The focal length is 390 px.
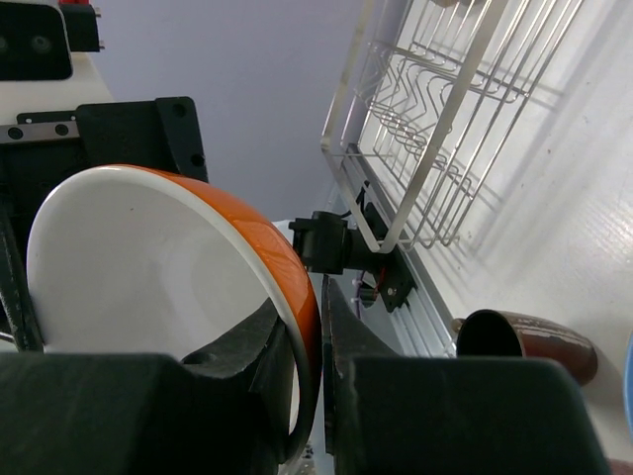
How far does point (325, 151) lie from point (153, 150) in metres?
0.43

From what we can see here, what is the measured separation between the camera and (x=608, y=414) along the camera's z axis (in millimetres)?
274

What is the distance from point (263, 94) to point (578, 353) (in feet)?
2.10

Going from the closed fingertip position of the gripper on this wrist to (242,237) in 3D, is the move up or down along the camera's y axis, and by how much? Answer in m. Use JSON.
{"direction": "up", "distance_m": 0.018}

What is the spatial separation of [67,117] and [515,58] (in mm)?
408

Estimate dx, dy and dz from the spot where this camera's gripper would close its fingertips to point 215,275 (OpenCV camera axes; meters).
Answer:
(-0.039, -0.002, 0.009)

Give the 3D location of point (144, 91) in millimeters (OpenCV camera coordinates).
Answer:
(-318, -256, 683)

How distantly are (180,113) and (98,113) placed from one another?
42 millimetres

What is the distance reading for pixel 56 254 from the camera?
0.14m

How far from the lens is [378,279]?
1.987 ft

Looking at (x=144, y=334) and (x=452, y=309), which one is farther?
(x=452, y=309)

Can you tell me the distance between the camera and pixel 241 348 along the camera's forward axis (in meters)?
0.08

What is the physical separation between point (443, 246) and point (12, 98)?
16.83 inches

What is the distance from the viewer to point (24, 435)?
0.03m

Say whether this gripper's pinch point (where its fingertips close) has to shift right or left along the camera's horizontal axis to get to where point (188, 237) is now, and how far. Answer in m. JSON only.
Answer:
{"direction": "left", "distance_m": 0.048}

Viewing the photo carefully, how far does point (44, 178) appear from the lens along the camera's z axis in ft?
0.68

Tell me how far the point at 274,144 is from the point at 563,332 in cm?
63.6

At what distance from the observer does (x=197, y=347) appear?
0.566ft

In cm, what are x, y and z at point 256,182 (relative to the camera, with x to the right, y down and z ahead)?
(-14.6, -11.5, 83.9)

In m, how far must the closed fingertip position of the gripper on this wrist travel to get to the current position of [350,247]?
0.43

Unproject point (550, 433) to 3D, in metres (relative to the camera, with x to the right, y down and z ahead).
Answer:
(0.017, 0.015, 0.029)

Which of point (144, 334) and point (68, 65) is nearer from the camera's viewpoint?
point (144, 334)

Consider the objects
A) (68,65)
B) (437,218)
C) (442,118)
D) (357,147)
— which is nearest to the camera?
(68,65)

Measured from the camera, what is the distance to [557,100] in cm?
34.8

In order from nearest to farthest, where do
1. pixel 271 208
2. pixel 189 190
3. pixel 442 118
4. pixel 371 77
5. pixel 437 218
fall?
1. pixel 189 190
2. pixel 442 118
3. pixel 437 218
4. pixel 371 77
5. pixel 271 208

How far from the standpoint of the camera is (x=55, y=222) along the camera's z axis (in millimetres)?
131

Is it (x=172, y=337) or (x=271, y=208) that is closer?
(x=172, y=337)
